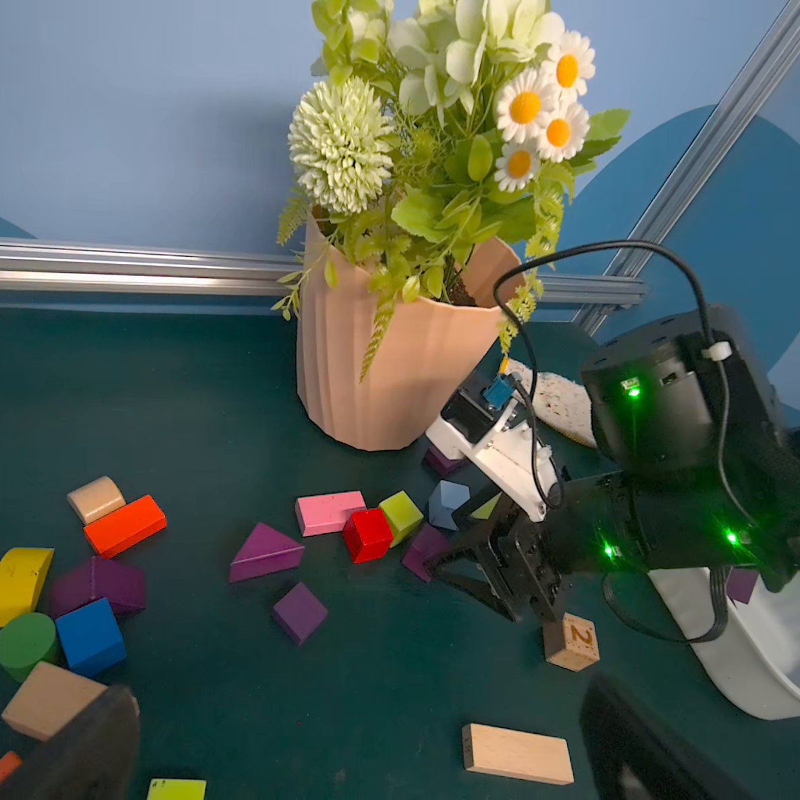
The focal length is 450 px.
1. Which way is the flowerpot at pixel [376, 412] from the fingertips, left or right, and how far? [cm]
1.8 centimetres to the right
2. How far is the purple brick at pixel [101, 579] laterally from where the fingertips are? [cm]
16.4 centimetres to the left
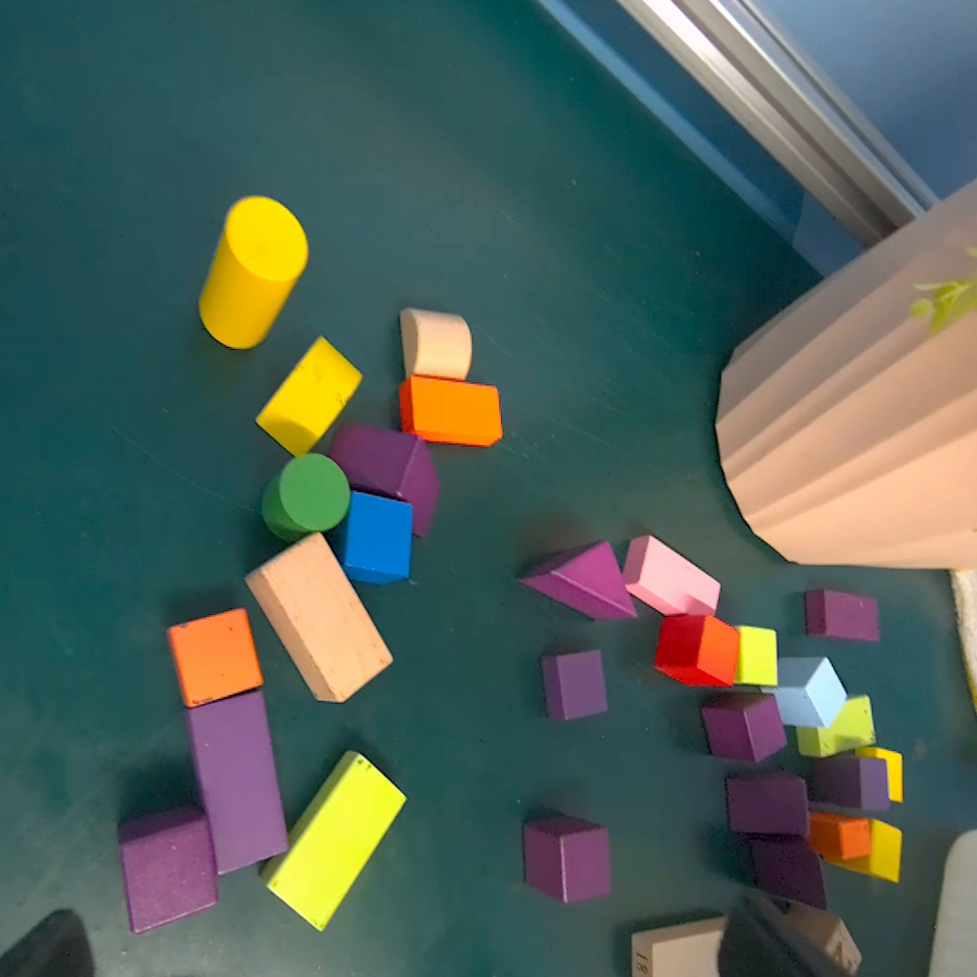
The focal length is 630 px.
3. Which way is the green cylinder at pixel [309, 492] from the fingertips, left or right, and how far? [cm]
3.7 centimetres to the left
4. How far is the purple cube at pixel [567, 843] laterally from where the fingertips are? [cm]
7.6 centimetres to the right
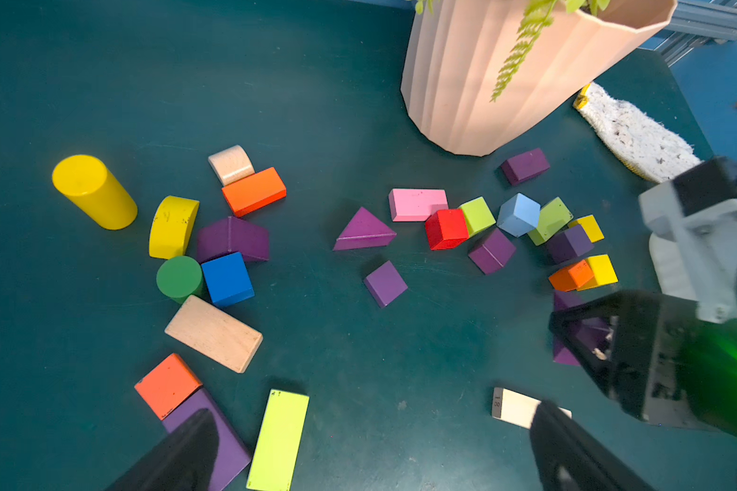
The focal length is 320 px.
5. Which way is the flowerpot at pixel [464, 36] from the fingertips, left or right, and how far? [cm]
7.4 centimetres to the right
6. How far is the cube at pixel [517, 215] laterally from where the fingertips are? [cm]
15.4 centimetres to the right
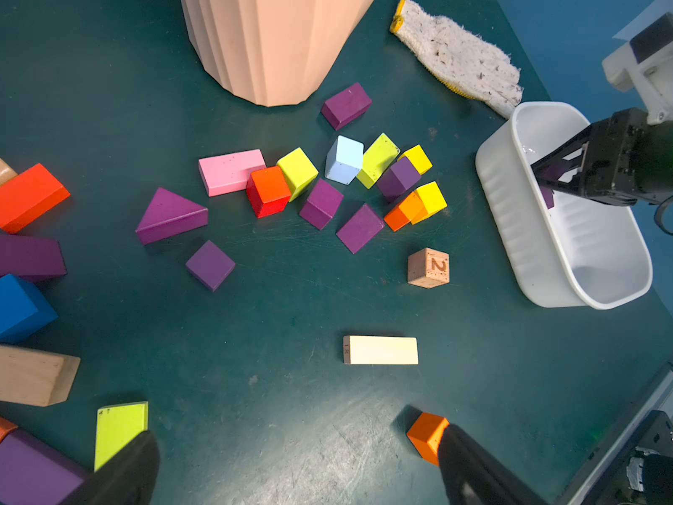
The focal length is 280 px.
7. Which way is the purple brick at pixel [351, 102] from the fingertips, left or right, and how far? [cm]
6.2 centimetres to the right
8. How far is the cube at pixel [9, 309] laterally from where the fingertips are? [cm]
18.2 centimetres to the left
